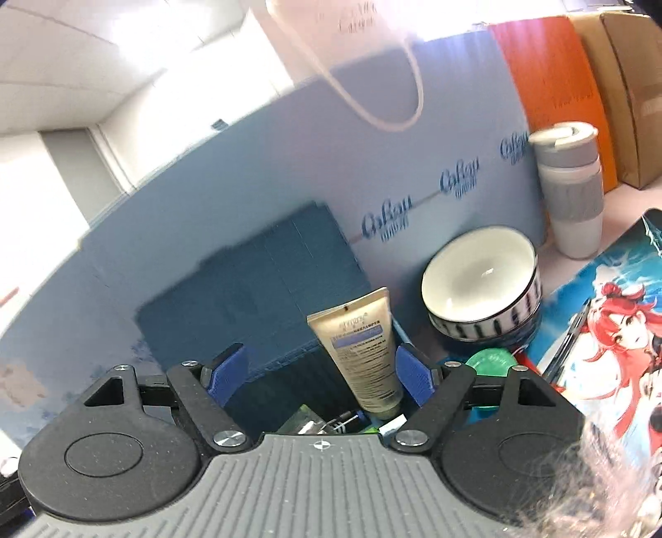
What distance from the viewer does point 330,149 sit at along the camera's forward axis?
0.232 meters

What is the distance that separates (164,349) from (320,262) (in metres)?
0.161

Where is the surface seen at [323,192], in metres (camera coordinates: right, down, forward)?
(0.002, -0.067, 0.244)

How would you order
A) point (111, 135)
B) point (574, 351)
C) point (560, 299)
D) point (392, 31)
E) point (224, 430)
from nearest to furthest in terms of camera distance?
point (224, 430)
point (574, 351)
point (392, 31)
point (560, 299)
point (111, 135)

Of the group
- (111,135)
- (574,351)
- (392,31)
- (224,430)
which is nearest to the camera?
(224,430)

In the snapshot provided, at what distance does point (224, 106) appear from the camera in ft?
10.424

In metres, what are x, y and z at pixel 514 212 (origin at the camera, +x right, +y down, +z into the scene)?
(0.215, -0.069, 0.290)

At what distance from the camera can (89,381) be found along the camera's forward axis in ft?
0.945

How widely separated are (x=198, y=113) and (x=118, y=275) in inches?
148.10

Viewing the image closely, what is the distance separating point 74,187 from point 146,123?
51.34 inches

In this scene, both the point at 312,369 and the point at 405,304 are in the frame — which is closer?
the point at 312,369

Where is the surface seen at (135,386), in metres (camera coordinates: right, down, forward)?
(-0.051, 0.030, 0.070)

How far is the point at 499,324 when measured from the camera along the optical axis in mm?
201

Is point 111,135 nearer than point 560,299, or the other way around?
point 560,299

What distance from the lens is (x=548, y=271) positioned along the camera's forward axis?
0.941 ft

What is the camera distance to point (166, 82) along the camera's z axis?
294.3 centimetres

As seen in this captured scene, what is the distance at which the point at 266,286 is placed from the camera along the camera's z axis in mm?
245

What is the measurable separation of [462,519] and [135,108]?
4.393 m

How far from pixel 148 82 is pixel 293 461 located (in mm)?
4336

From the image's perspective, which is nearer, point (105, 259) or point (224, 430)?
point (224, 430)

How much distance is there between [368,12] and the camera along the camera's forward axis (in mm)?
210

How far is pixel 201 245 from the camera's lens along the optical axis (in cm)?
24.1

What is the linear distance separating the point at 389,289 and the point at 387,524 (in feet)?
0.853
